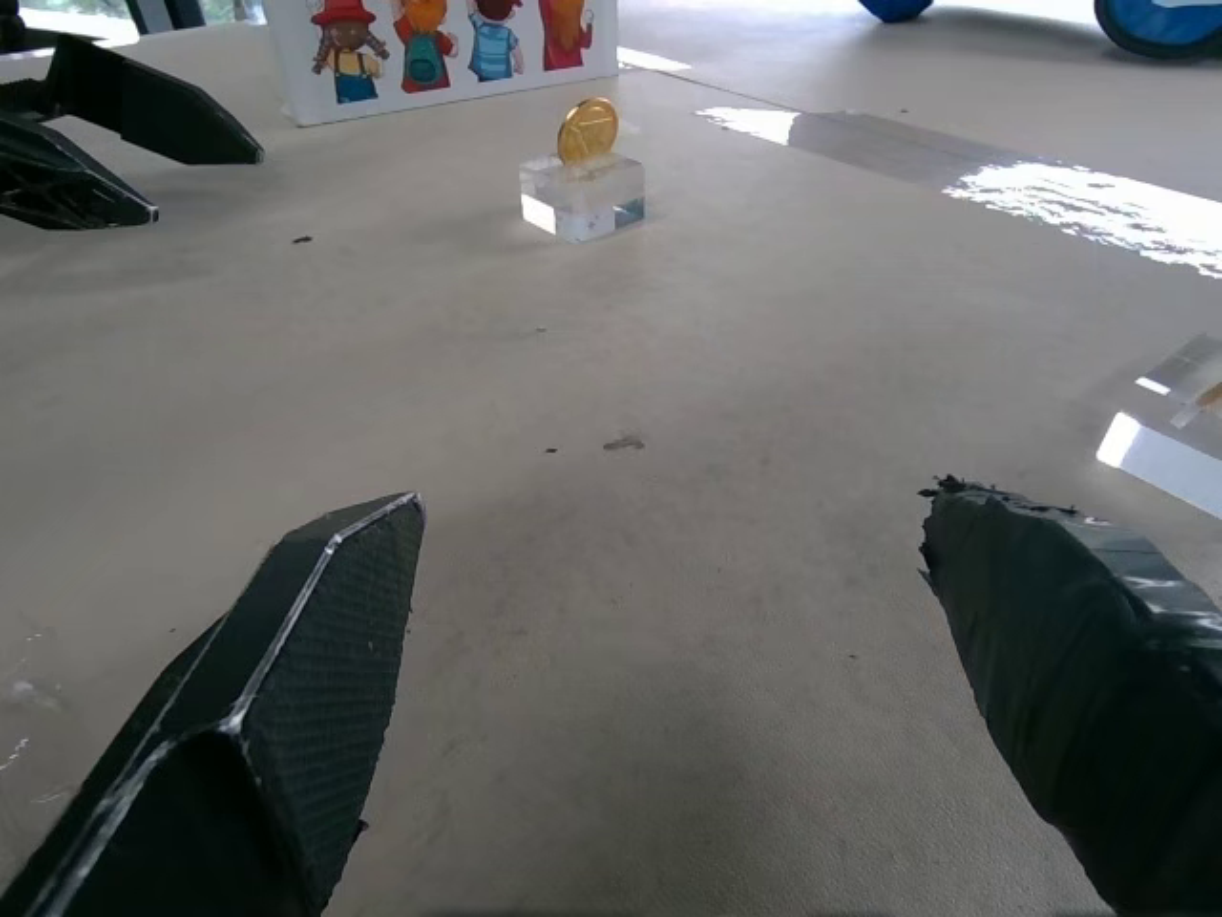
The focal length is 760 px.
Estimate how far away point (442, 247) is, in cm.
26.0
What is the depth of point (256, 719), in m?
0.06
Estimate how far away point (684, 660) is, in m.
0.13
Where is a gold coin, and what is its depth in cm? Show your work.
Pixel: (592, 125)
Edges: (588, 100), (588, 157)
Size in pixels = 157 - 100 = 57 px
Actual size: about 1.9 cm
Depth = focal length * actual size / size in pixels = 760 * 1.9 / 57 = 25.3 cm
